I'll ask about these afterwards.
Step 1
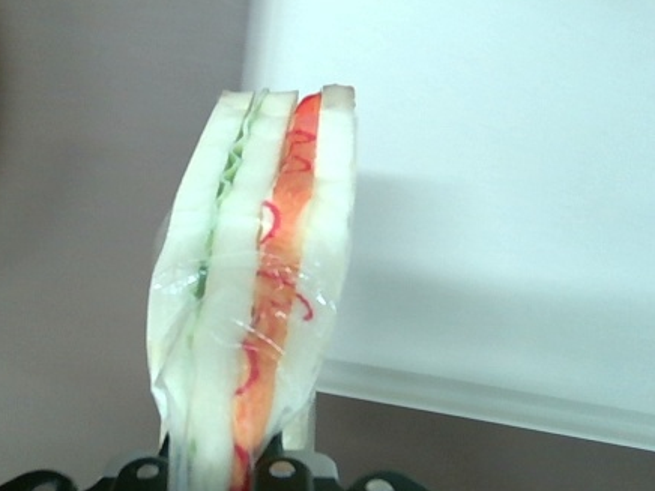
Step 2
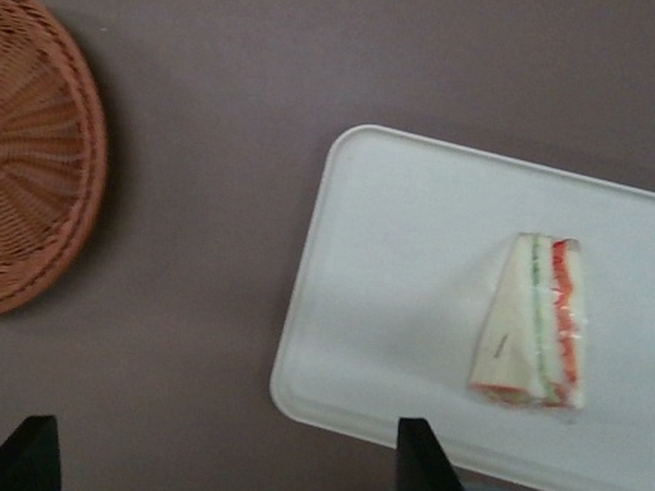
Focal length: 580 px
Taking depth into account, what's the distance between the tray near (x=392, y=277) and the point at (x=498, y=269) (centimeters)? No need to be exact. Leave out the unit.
9
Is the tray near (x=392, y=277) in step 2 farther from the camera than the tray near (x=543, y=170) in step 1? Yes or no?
Yes.
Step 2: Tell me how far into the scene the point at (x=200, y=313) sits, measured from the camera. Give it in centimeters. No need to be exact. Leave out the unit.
52
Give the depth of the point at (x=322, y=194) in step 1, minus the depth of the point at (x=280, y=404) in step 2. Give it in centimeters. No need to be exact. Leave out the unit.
-37
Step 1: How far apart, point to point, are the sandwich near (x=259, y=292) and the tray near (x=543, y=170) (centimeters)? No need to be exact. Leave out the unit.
25
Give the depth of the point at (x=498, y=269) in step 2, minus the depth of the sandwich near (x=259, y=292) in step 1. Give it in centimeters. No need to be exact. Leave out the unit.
37
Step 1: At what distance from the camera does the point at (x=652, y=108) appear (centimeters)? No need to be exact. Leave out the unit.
33
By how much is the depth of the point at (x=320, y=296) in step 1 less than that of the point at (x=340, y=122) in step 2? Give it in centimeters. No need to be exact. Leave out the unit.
36
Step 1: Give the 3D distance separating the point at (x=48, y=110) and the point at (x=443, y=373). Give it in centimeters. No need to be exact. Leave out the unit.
29
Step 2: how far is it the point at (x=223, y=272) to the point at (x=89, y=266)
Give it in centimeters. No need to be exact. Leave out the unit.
13
